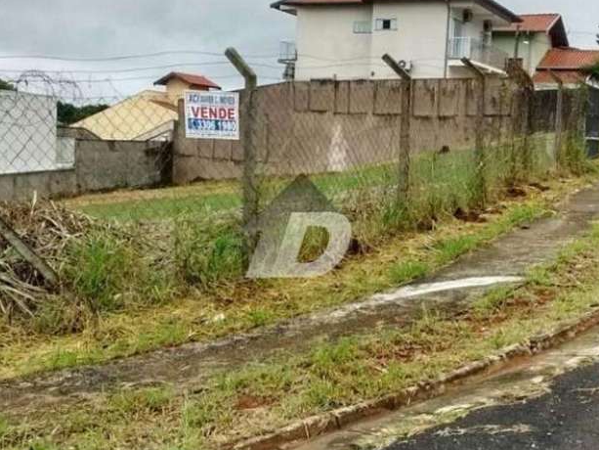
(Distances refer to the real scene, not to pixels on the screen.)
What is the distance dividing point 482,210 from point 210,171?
56.6ft

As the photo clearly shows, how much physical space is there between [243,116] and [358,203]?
196 cm

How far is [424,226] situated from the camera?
9.09m

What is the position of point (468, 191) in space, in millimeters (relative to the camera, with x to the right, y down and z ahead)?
(2120, -423, 10331)

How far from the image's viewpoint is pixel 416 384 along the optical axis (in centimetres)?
461

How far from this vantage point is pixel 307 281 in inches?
279

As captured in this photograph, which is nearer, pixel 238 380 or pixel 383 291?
pixel 238 380

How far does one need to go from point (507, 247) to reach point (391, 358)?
4.05 meters

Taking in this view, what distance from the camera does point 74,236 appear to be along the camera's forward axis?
6.07m

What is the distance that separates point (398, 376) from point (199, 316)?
1.83 meters

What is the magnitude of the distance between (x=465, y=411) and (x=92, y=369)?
86.5 inches

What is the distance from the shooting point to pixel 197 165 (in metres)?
26.9

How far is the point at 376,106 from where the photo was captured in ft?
75.1

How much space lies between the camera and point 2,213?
6035 millimetres

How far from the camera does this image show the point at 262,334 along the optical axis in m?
5.72

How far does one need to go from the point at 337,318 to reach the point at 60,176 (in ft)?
61.2

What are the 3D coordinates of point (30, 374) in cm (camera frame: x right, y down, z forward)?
(-158, 87, 482)

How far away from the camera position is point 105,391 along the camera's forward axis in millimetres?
4499

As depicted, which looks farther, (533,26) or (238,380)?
(533,26)

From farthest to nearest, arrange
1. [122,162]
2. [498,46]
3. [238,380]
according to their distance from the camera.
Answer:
[498,46]
[122,162]
[238,380]

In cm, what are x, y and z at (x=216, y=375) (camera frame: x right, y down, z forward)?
(-48, 87, 477)

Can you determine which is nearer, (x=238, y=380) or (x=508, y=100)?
(x=238, y=380)

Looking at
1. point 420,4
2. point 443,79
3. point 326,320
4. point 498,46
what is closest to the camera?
point 326,320
